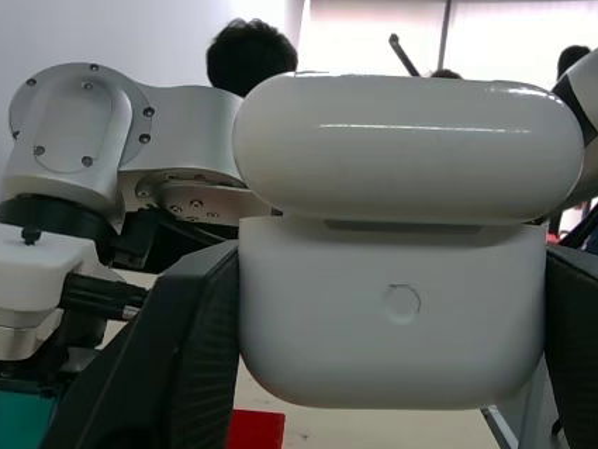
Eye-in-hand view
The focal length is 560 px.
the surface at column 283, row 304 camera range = 0.087 m
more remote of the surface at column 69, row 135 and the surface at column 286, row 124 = The surface at column 69, row 135
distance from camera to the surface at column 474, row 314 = 0.083 m
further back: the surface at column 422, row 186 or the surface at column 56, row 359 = The surface at column 56, row 359
